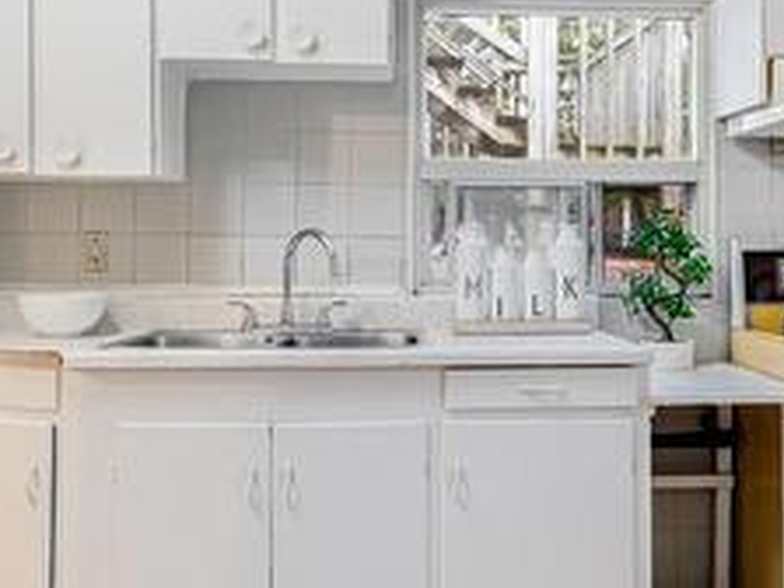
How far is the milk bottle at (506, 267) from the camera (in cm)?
315.4
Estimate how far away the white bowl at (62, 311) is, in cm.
289.3
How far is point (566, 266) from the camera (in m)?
3.172
